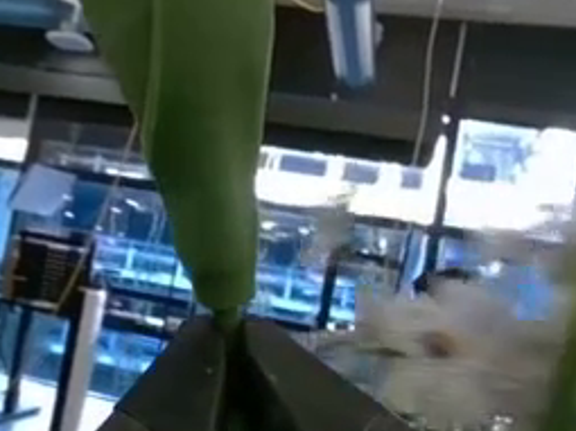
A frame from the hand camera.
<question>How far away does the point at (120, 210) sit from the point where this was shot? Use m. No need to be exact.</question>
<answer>4.68 m</answer>
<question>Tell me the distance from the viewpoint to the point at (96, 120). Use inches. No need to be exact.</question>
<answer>189 in</answer>
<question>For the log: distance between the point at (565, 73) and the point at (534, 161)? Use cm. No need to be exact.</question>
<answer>58 cm</answer>
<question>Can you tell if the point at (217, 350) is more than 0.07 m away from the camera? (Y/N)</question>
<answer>Y</answer>
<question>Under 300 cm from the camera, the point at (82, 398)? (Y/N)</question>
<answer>N</answer>
